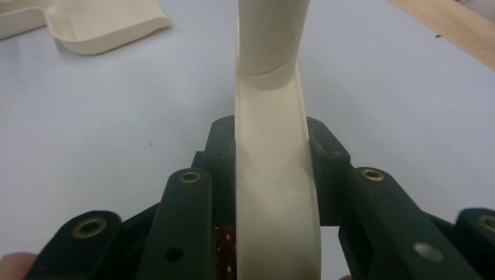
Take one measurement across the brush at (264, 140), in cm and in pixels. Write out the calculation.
True span: about 2.6 cm
Edge pixels: (235, 141), (308, 139)
Apparent span = sqrt((308 - 235)^2 + (141 - 139)^2) = 73 px
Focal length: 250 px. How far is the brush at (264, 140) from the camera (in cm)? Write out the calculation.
Depth = focal length * true span / apparent span = 250 * 2.6 / 73 = 8.9 cm
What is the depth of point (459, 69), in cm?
22.7
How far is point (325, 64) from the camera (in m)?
0.231
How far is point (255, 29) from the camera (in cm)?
8.2
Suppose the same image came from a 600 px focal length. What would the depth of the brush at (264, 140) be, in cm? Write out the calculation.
Depth = focal length * true span / apparent span = 600 * 2.6 / 73 = 21.4 cm
